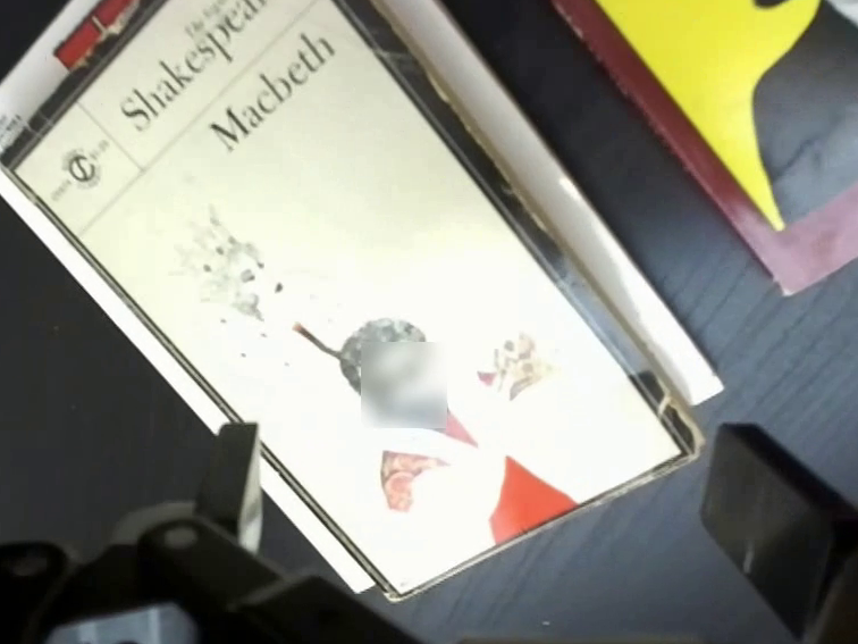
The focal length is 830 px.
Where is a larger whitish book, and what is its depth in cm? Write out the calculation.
Pixel: (225, 138)
Endpoints: (185, 399), (513, 107)
Apparent size = √((513 - 185)² + (399 - 107)²) = 439 px
True size ≈ 13.5 cm
Distance from the camera = focal length · true size / apparent size = 830 · 13.5 / 439 = 25.5 cm
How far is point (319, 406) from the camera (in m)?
0.265
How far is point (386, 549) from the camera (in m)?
0.283
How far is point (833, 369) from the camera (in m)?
0.230
